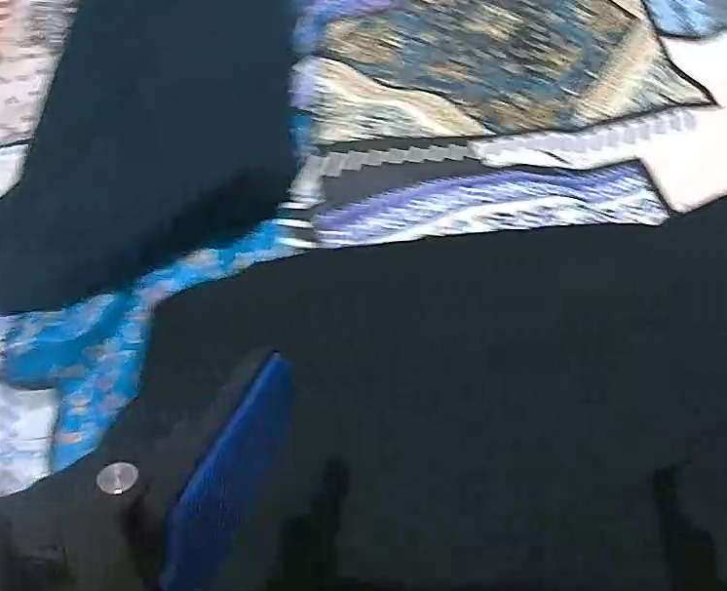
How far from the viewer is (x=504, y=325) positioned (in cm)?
20.1

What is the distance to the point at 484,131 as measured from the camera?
29.9 centimetres

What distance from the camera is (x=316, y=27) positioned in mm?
367

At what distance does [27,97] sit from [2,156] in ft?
0.195

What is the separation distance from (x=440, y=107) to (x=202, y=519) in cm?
26.5

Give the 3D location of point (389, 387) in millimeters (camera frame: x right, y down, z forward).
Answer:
(8, 30, 196)

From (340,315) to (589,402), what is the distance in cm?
9.0

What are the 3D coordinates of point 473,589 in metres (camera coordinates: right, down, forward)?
(0.026, 0.085, 0.156)

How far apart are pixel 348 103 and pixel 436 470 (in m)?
0.209

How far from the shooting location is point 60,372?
32.9 centimetres

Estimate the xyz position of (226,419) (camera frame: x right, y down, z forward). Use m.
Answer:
(-0.024, 0.021, 0.099)

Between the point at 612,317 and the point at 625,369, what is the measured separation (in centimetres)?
2.1

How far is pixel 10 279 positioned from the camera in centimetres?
33.3

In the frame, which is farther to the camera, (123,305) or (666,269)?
(123,305)

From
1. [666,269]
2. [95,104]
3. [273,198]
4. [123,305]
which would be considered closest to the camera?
[666,269]

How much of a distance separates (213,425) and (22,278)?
302 millimetres

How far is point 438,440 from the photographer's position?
18.4 centimetres

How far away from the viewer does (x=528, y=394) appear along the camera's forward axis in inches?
7.33

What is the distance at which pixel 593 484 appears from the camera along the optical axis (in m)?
0.166

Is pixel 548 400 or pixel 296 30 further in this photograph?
pixel 296 30

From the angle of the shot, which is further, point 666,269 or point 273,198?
point 273,198

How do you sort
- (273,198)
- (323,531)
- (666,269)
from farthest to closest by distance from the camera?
1. (273,198)
2. (666,269)
3. (323,531)

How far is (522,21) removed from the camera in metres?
0.333
